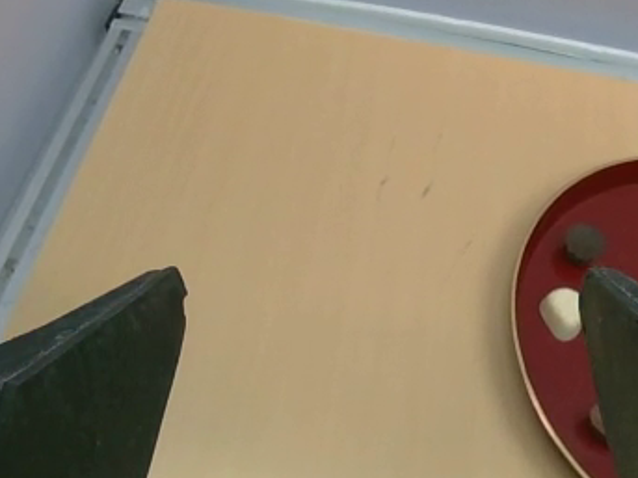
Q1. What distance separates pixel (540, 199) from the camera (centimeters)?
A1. That's 54.3 cm.

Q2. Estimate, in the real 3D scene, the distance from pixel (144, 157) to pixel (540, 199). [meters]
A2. 0.299 m or so.

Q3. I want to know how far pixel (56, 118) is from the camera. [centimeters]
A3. About 60.4 cm.

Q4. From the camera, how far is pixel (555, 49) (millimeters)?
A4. About 640 mm.

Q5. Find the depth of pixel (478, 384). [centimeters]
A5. Maybe 46.7 cm.

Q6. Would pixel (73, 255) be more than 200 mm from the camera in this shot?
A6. Yes.

